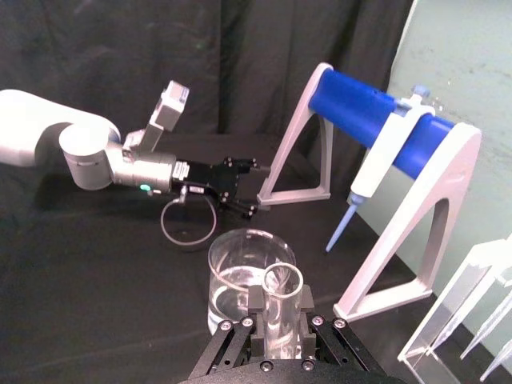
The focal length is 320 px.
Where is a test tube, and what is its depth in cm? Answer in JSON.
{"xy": [282, 283], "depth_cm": 14.6}
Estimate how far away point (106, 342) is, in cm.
36.6
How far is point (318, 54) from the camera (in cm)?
85.9
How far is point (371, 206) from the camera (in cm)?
104.9
